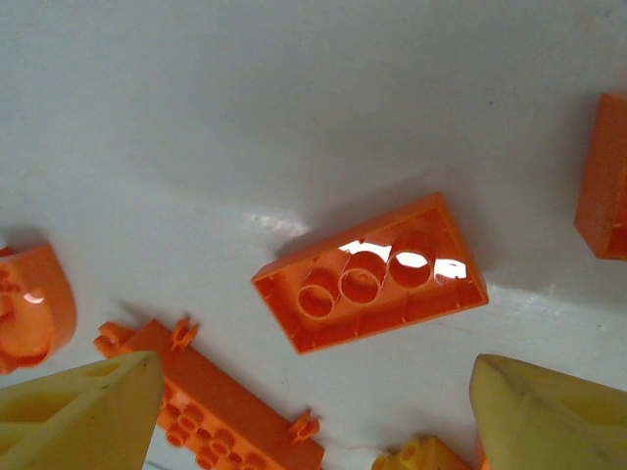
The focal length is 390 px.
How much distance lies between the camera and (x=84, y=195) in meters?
0.151

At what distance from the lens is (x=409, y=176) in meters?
0.108

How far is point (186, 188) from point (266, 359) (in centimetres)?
7.5

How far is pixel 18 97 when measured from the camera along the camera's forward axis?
0.466 feet

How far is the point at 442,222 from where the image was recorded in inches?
3.88

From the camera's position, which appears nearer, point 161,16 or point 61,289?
point 161,16

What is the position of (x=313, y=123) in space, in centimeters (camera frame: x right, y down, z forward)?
(0.1, -3.2, 11.1)

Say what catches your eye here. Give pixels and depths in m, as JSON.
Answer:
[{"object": "orange arch", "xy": [29, 308], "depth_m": 0.174}, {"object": "orange brick", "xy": [372, 284], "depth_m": 0.115}, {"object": "orange block", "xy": [602, 176], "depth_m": 0.080}]

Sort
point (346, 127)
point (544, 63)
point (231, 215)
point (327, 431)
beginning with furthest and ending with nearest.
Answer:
point (327, 431) → point (231, 215) → point (346, 127) → point (544, 63)

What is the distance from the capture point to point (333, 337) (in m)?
0.124

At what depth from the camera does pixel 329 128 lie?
0.110m

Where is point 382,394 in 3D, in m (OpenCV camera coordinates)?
(0.027, 0.059, 0.143)

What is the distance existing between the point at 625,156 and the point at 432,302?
5.7 centimetres

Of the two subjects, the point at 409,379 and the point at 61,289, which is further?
the point at 61,289

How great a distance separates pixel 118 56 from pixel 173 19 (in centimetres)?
2.5

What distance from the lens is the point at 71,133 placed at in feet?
0.462

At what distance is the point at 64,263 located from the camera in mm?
173

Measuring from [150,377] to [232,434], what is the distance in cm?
7.9
